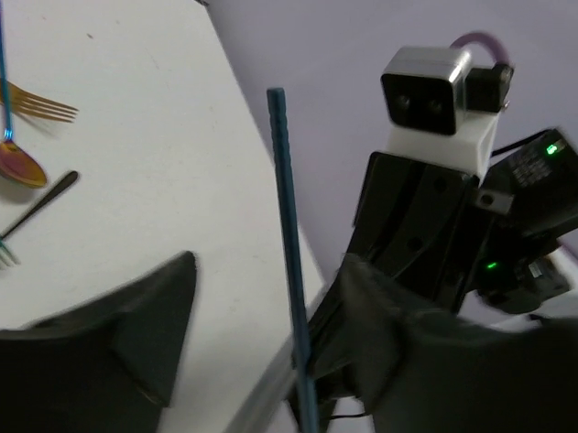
I need to know: is the gold fork at (42, 103) nearer the camera than the spot at pixel (163, 115) is? -> Yes
Which of the spot at pixel (459, 110) and the rainbow spoon at (16, 164) is at the greater distance from the camera? -> The rainbow spoon at (16, 164)
Distance of the spot at pixel (459, 110) relative to the spot at pixel (81, 214)? A rough figure will do. Spell it out. -> Thirteen inches
distance camera the spot at pixel (257, 239)
A rough figure will do. Spell it out. -> Twenty-four inches
depth check: the spot at pixel (336, 221) vs the spot at pixel (185, 115), which is farther -> The spot at pixel (336, 221)
Camera distance of the spot at pixel (81, 214)? A rough figure will do. Spell it out. -> Thirteen inches
